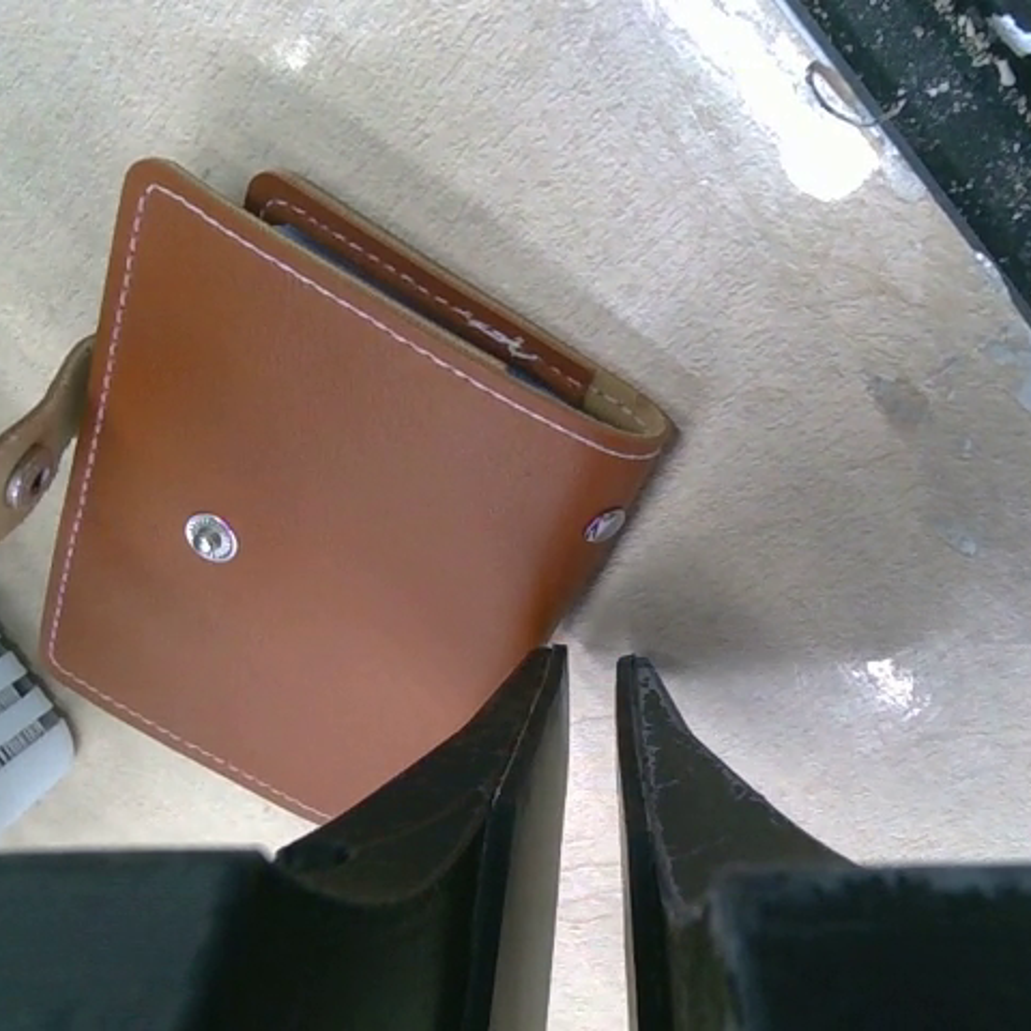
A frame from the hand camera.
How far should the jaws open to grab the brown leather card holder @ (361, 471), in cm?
8.4 cm
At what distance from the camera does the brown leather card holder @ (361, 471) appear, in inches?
5.3 in
